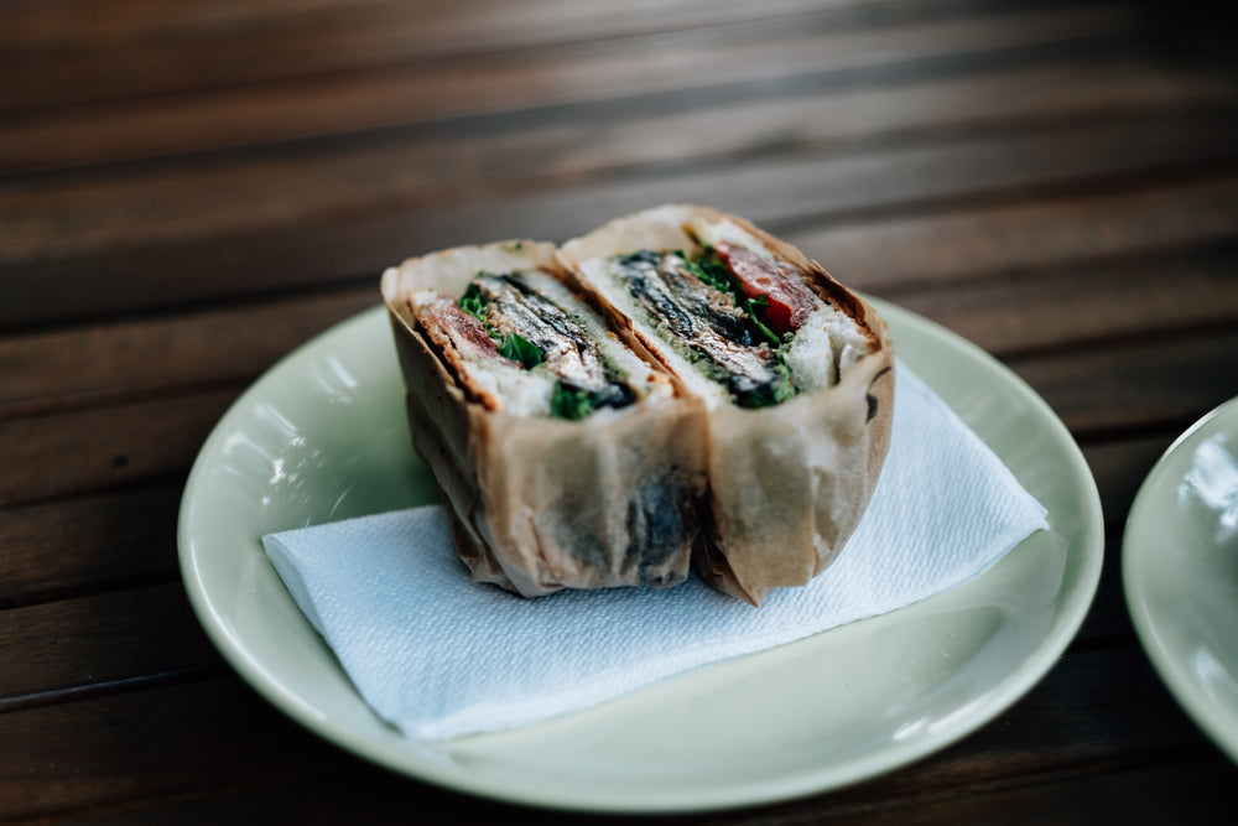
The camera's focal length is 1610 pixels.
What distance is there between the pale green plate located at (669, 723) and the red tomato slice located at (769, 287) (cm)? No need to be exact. 12 cm
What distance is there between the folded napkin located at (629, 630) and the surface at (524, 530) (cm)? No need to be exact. 3 cm
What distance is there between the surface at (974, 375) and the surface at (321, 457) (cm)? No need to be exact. 17 cm
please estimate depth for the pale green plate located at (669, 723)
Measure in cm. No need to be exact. 33 cm
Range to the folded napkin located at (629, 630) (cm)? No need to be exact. 35 cm
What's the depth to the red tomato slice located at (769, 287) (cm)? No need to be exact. 39 cm
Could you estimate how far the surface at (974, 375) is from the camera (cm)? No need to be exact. 41 cm
